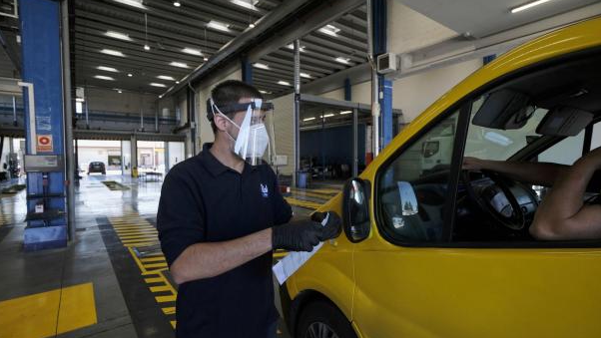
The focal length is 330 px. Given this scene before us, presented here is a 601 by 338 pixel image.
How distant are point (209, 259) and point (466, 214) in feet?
3.97

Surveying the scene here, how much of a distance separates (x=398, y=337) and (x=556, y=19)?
847 centimetres

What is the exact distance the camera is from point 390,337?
4.68ft

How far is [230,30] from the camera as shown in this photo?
12616 mm

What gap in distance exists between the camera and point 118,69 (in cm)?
1902

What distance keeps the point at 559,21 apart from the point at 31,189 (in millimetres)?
10902

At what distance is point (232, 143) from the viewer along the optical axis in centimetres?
144

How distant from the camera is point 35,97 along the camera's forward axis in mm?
5595

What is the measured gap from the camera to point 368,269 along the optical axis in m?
1.53

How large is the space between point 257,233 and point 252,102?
1.99ft

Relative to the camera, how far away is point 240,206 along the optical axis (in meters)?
1.37

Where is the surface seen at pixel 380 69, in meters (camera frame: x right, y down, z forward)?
(2.22, -2.75, 9.01)

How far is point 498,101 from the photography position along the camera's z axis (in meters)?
1.33

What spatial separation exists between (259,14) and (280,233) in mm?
11512

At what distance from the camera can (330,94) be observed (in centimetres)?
2172

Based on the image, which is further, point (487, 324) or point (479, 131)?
point (479, 131)

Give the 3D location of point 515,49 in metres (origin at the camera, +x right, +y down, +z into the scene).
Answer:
(0.76, -0.42, 1.16)

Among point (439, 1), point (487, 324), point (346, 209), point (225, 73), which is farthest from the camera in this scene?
point (225, 73)

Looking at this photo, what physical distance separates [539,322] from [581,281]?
6.9 inches

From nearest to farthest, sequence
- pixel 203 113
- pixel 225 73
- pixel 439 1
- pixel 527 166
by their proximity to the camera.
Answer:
pixel 527 166
pixel 439 1
pixel 225 73
pixel 203 113

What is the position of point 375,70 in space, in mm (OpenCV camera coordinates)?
(2126, -2788, 9213)

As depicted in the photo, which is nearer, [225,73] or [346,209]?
[346,209]

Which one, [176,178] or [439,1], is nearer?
[176,178]
